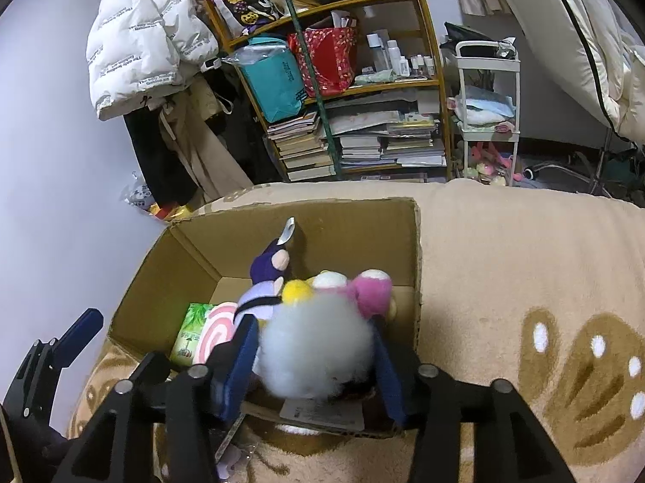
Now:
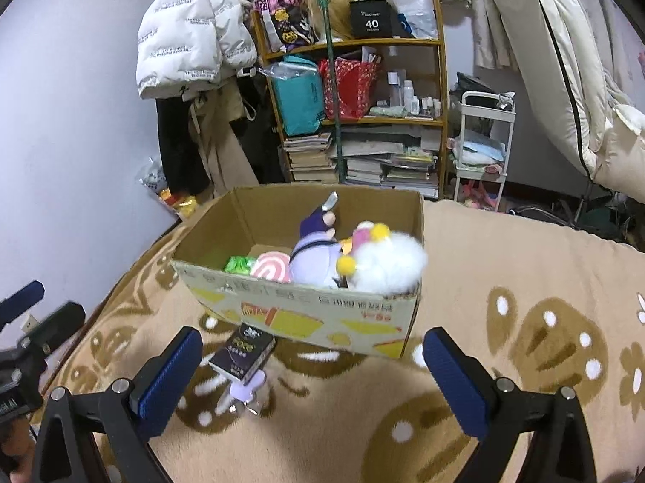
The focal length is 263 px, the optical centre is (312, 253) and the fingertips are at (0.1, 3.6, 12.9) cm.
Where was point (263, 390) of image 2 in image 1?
[241, 465]
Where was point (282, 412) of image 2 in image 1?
out of view
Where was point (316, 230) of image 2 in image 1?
[263, 279]
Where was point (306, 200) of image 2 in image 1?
[261, 229]
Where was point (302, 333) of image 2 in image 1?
[271, 408]
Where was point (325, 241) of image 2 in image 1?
[269, 297]
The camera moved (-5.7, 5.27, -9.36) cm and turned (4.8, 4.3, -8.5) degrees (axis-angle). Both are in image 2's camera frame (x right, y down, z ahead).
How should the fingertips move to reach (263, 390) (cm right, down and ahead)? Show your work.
Match in image 1: (241, 465)
Lens distortion: too large to triangulate
Depth by eye ≈ 24.9 cm
Right of the camera ≈ -5.2 cm
Down from the camera ≈ 14.6 cm
From the fingertips = (right, down, depth) - fingertips = (-5.2, 14.6, 24.9) - (0.1, 3.6, 12.9) = (-5.3, 11.0, 12.0) cm
Between the fingers? no
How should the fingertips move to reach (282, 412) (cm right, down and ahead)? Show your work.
Match in image 1: out of view, so can't triangulate
Depth by eye ≈ 22.9 cm
Right of the camera ≈ -3.0 cm
Down from the camera ≈ 16.0 cm
From the fingertips = (right, down, depth) - fingertips = (-3.0, 16.0, 22.9) - (0.1, 3.6, 12.9) = (-3.1, 12.4, 10.0) cm
Between the fingers? no
